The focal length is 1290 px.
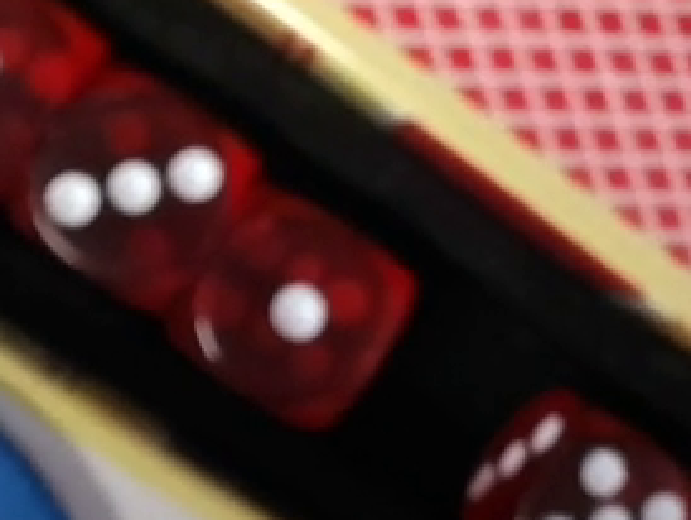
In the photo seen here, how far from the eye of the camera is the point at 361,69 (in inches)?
3.84

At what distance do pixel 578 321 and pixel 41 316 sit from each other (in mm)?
45

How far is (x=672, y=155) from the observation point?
10.0cm

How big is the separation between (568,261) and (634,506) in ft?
0.070

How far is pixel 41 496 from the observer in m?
0.093

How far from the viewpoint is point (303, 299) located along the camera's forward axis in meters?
0.102

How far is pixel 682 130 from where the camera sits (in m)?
0.100

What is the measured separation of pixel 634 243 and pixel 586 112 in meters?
0.011

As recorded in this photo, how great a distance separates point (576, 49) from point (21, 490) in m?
0.054

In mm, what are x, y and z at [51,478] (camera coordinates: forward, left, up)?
(95, 22, -16)

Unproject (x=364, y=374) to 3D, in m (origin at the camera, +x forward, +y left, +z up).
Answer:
(0.103, -0.002, -0.009)

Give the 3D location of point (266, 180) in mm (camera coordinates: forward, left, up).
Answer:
(104, 6, 6)

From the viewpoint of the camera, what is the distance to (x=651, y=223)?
10.1 cm

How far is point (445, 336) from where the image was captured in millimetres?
107

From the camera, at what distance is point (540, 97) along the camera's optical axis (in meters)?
0.099

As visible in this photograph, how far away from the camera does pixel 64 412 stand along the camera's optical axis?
96 mm

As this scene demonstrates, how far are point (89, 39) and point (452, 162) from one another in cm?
3.0

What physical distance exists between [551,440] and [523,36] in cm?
3.4
